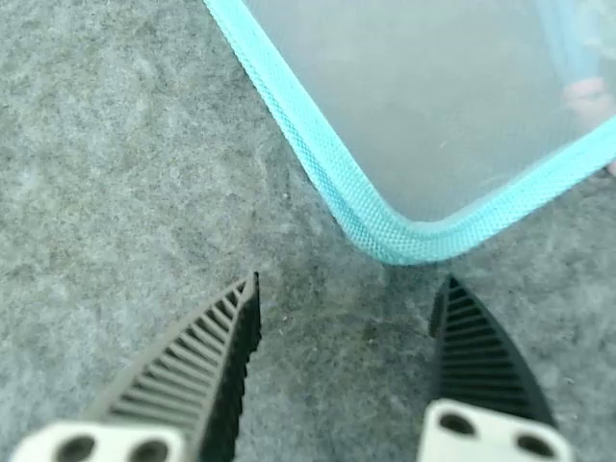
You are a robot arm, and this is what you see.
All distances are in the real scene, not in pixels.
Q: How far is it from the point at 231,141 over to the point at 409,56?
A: ~6.1 cm
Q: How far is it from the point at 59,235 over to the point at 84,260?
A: ~1.1 cm
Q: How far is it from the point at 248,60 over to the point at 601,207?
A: ~11.5 cm
